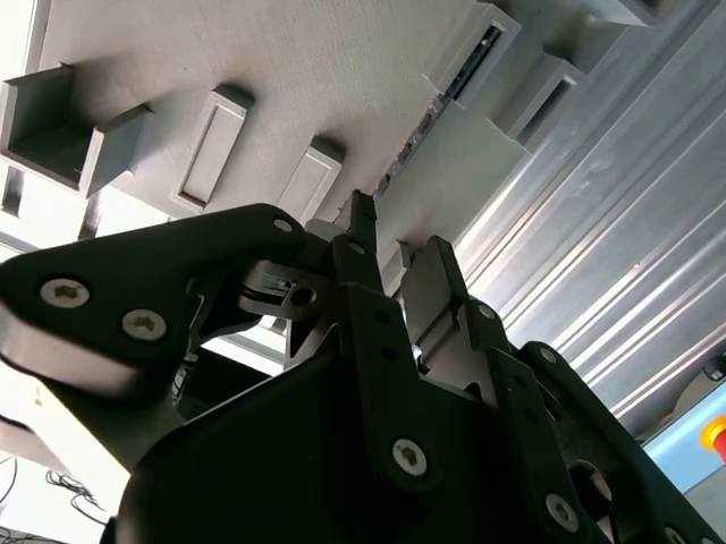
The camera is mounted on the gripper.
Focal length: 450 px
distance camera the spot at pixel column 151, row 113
around 0.205 meters
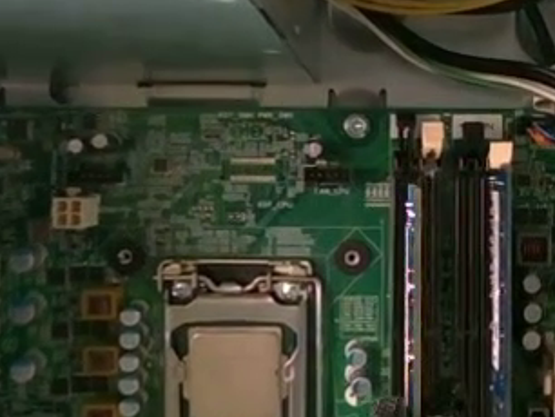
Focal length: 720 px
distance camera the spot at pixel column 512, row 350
around 0.225 meters
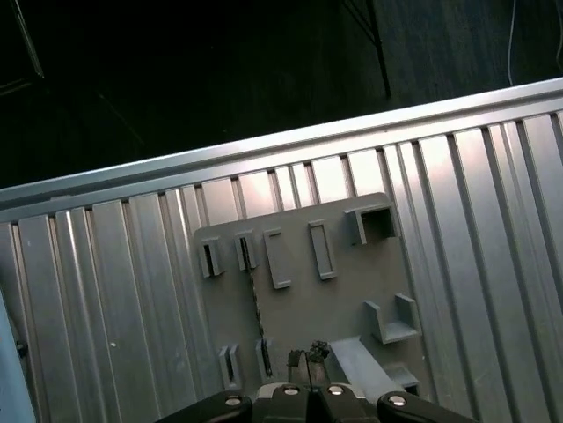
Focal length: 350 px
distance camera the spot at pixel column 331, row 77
around 1.234 meters
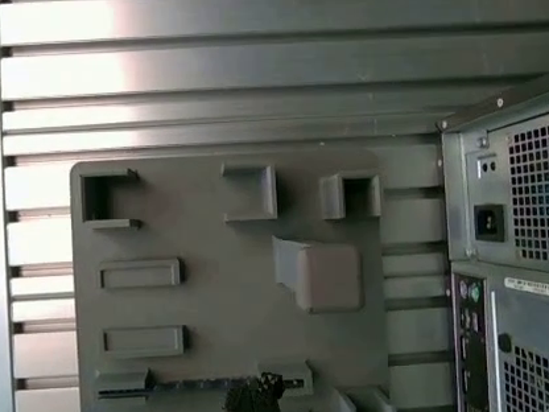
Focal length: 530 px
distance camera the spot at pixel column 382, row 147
around 0.393 meters
